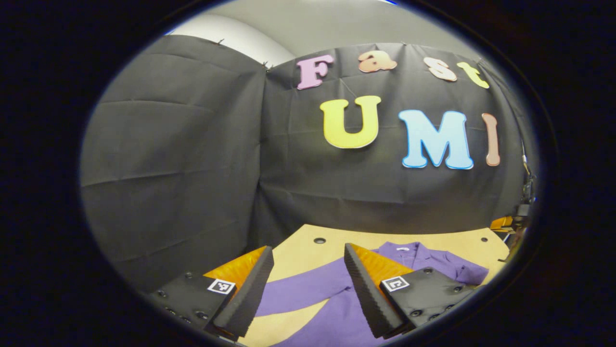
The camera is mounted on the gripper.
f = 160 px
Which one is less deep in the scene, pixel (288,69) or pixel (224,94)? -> Pixel (224,94).
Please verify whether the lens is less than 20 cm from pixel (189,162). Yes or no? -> No.
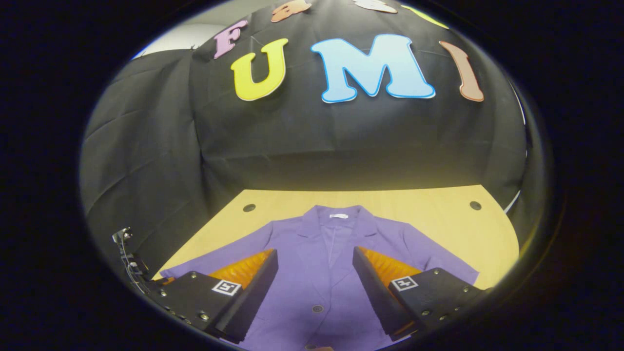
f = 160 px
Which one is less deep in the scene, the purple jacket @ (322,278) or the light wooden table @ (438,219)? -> The purple jacket.
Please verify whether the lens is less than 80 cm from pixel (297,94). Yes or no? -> Yes.
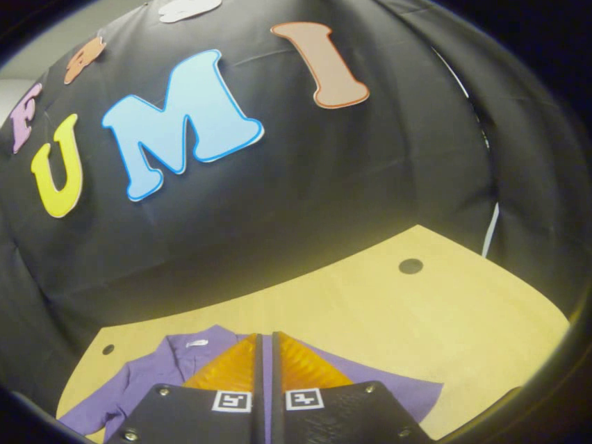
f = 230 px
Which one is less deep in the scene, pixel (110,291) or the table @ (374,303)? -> The table @ (374,303).
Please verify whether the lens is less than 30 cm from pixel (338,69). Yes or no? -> No.
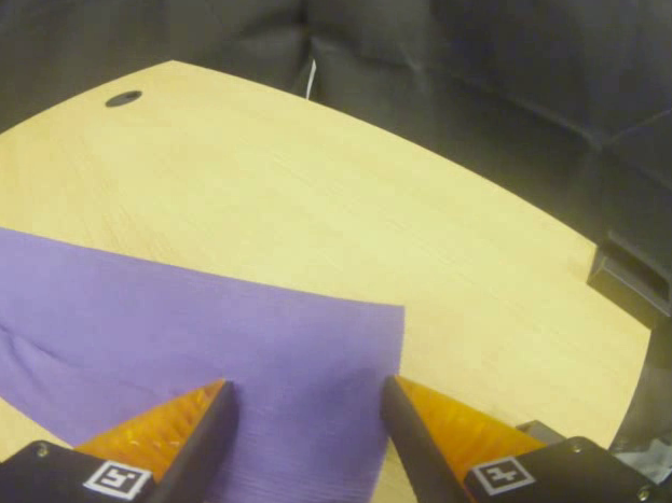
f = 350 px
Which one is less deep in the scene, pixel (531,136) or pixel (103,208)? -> Pixel (103,208).
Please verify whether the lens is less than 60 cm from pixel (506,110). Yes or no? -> Yes.
